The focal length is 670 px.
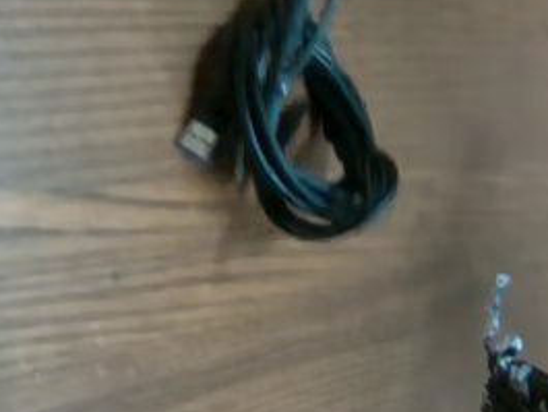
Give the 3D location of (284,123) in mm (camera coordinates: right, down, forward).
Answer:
(4, -39, 317)

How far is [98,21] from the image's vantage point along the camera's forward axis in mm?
249

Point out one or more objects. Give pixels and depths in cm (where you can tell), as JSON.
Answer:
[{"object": "small plug", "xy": [201, 143], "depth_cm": 27.5}, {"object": "cables", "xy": [300, 139]}]

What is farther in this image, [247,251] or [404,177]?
[404,177]

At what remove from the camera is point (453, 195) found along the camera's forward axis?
1.458 feet

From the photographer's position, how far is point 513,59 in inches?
21.59

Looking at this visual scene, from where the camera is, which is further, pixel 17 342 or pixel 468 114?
pixel 468 114

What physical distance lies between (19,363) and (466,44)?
38.9cm

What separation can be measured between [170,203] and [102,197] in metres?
0.033

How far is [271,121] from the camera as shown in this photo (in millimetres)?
271

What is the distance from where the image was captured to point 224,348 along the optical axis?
279 mm

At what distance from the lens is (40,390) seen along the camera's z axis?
0.215 metres

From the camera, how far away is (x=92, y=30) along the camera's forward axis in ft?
0.808

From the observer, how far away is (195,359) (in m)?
0.267

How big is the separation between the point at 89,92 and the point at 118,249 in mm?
60

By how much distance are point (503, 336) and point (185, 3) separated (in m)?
0.309

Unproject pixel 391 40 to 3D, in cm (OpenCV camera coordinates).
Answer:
(6.9, -10.0, 41.3)

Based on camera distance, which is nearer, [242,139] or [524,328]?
[242,139]
